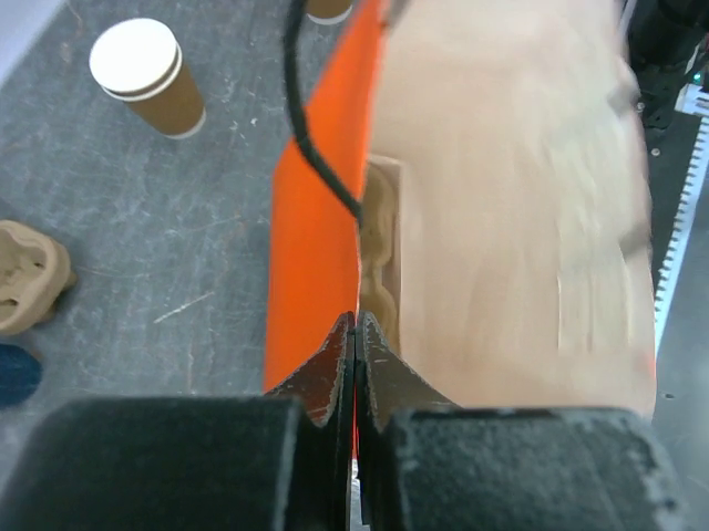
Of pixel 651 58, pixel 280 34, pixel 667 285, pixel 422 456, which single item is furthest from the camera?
pixel 280 34

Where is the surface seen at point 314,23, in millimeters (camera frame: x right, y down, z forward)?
(-60, -312, 553)

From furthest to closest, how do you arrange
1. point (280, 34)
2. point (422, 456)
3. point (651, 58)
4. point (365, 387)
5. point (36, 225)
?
1. point (280, 34)
2. point (36, 225)
3. point (651, 58)
4. point (365, 387)
5. point (422, 456)

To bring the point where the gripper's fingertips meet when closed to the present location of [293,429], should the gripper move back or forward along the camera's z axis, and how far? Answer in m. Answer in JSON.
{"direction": "back", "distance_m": 0.113}

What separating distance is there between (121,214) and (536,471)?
55.2 cm

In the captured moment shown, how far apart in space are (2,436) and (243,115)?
42.5cm

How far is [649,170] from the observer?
45.0cm

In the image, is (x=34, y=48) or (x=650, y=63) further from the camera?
(x=34, y=48)

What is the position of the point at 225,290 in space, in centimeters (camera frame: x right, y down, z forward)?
(-14.3, 2.5, 45.7)

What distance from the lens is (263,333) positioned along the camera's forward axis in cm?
44.0

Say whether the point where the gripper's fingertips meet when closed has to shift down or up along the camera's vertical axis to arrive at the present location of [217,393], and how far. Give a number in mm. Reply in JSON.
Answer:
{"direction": "down", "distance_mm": 106}

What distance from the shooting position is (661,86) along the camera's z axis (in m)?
0.468

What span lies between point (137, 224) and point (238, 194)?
0.394ft

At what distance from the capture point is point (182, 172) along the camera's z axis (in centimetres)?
50.4

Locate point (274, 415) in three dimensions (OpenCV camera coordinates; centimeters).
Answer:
(-0.7, 1.2, 3.4)

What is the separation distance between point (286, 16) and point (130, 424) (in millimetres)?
622

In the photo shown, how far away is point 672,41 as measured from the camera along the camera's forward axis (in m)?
0.436

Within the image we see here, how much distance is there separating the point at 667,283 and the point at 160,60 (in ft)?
1.774

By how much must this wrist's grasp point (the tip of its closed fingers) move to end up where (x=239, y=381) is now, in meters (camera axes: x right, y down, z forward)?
(-0.118, 0.094, 0.279)

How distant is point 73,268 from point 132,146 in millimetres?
159

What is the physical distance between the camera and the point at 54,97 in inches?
21.84

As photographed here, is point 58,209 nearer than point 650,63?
No

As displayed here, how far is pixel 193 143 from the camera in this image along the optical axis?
1.688 feet

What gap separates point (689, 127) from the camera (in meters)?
0.460

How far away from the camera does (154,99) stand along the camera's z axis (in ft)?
1.424

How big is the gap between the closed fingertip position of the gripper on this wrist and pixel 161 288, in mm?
380

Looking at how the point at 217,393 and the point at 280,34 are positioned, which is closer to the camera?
the point at 217,393
